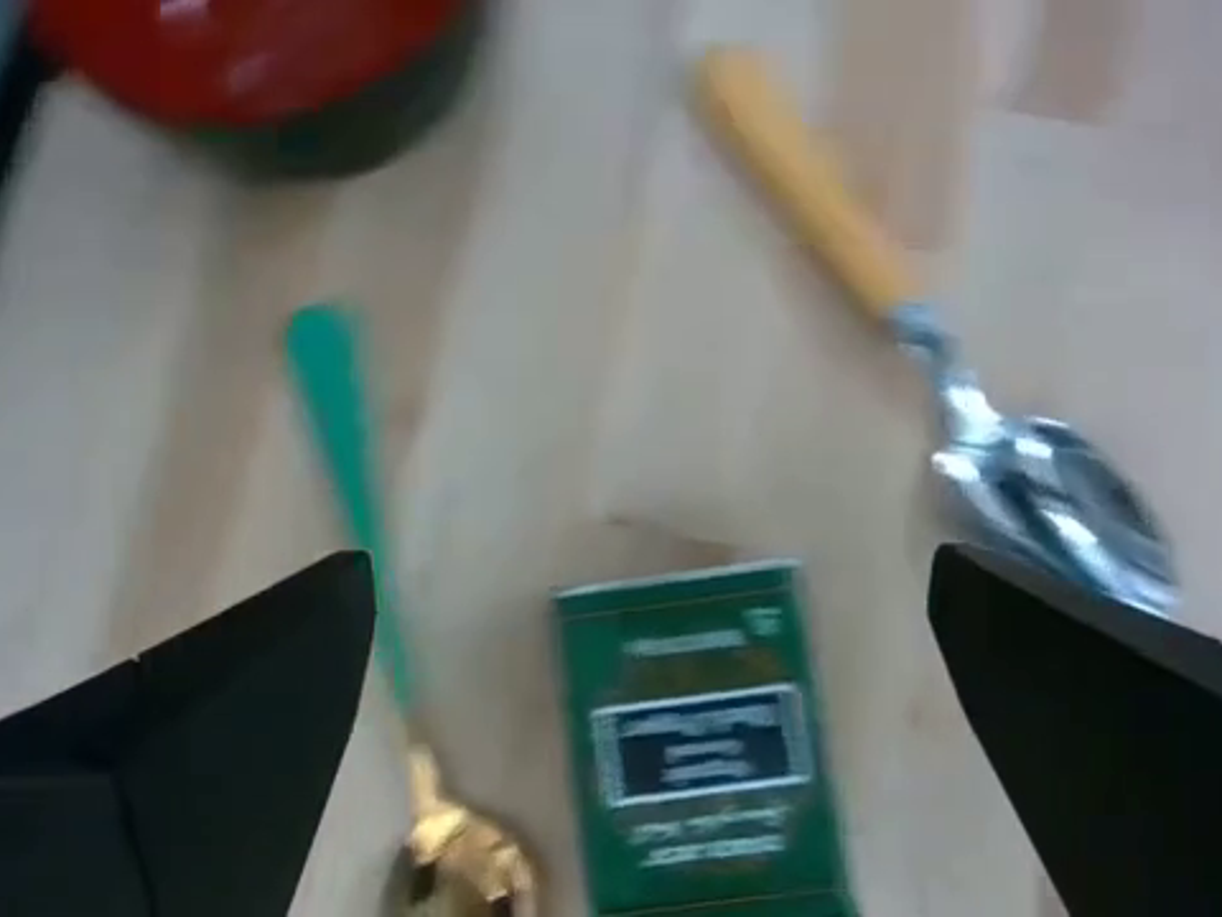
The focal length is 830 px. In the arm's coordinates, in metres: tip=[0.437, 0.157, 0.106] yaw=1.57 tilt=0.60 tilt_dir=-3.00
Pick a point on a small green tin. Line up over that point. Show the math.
Small green tin: at (696, 739)
Spot straight below the gripper: (675, 620)
Offset right in the picture ≈ 0.004 m
Offset up in the picture ≈ -0.026 m
Picture right, in the arm's axes = (cos(yaw), sin(yaw)) = (cos(1.57), sin(1.57)) = (0.001, 1.000)
Picture up, in the arm's axes = (-sin(yaw), cos(yaw)) = (-1.000, 0.001)
Move = offset right × picture right + offset up × picture up = 0.004 × (0.001, 1.000) + (-0.026) × (-1.000, 0.001) = (0.026, 0.004) m
Goal = tip + move = (0.437, 0.157) + (0.026, 0.004) = (0.463, 0.161) m
Distance to move = √(0.026² + 0.004²) = 0.026 m
Lined up before the move (within 0.02 m)? 0.026 ≥ 0.02, so no
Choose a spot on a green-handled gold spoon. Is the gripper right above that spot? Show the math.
Green-handled gold spoon: at (464, 874)
Spot straight below the gripper: (675, 620)
Offset right in the picture ≈ -0.050 m
Offset up in the picture ≈ -0.057 m
Picture right, in the arm's axes = (cos(yaw), sin(yaw)) = (cos(1.57), sin(1.57)) = (0.001, 1.000)
Picture up, in the arm's axes = (-sin(yaw), cos(yaw)) = (-1.000, 0.001)
Move = offset right × picture right + offset up × picture up = -0.050 × (0.001, 1.000) + (-0.057) × (-1.000, 0.001) = (0.057, -0.050) m
Goal = tip + move = (0.437, 0.157) + (0.057, -0.050) = (0.494, 0.107) m
Distance to move = √(0.057² + (-0.050)²) = 0.076 m
Lined up (within 0.02 m)? 0.076 ≥ 0.02, so no
